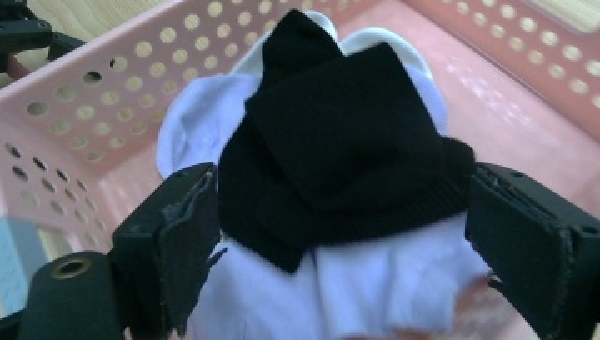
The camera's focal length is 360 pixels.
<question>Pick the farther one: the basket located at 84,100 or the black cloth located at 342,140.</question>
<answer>the basket</answer>
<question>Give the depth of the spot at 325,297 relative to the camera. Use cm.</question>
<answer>17.9 centimeters</answer>
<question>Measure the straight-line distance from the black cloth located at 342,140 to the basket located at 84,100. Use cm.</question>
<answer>13.9 centimeters</answer>
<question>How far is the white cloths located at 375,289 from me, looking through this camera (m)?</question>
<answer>0.176 meters</answer>
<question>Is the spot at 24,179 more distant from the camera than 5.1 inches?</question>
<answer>yes</answer>
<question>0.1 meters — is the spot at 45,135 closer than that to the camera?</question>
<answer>no</answer>
